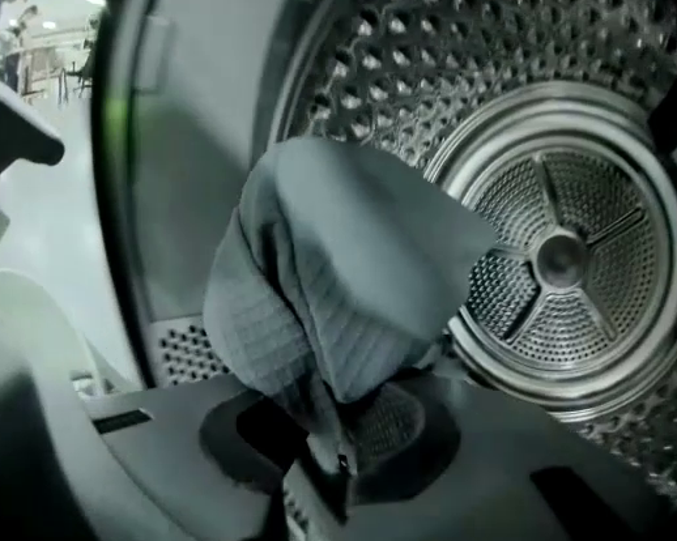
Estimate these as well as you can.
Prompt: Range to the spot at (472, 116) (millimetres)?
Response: 253 mm.

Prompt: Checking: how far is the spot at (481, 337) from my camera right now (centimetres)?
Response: 34.4 cm.

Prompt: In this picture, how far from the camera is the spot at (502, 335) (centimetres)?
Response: 31.7 cm.

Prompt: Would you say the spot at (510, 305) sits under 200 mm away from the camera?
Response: Nope.

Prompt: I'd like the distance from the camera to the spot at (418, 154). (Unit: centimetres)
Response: 31.3 cm.

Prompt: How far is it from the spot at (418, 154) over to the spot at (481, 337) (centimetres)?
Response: 37.9 cm.

